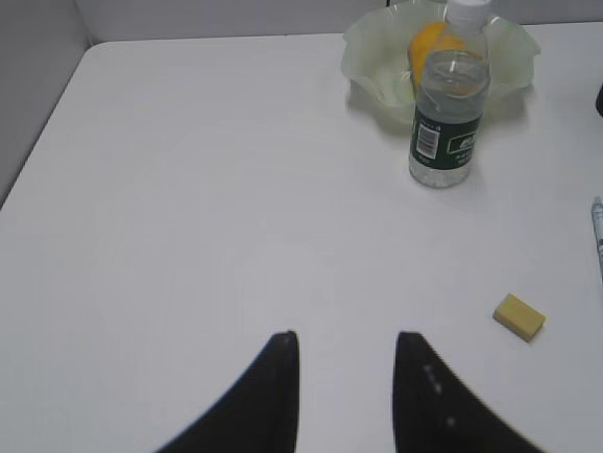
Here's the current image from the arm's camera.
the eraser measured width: 1 in.
